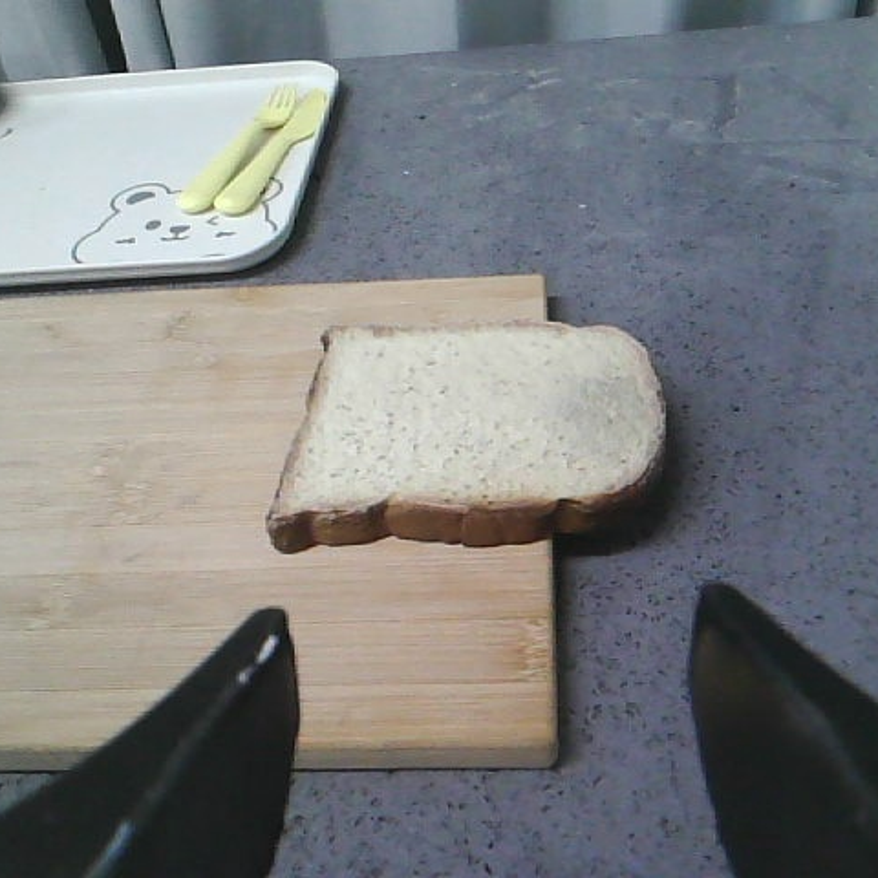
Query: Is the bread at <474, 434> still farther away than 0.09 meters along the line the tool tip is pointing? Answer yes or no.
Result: Yes
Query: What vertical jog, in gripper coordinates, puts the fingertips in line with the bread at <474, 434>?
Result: Down 0.050 meters
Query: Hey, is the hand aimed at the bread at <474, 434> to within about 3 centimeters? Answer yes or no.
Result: No
